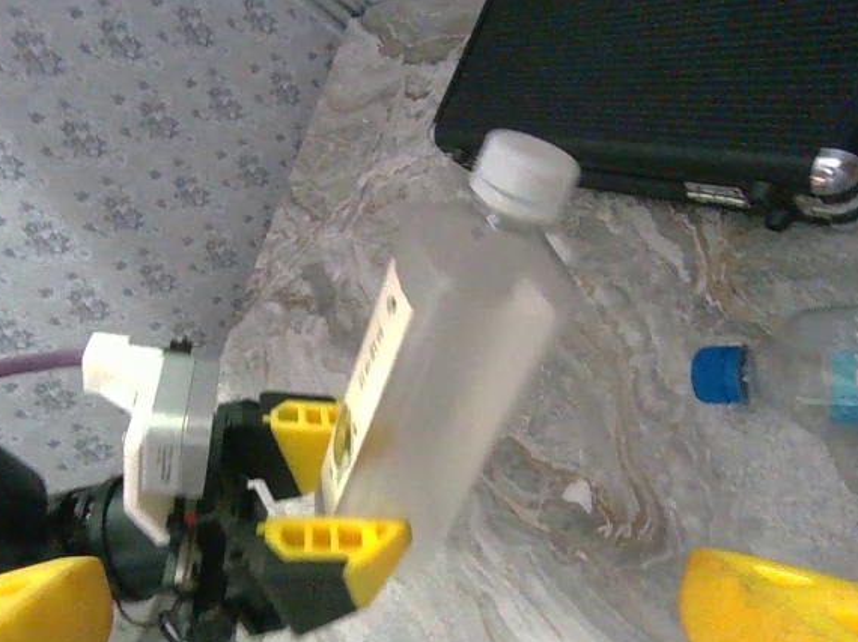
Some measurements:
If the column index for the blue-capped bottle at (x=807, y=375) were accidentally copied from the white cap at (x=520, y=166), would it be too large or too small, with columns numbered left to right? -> too small
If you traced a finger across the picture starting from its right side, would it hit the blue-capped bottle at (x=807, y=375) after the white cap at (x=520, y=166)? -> no
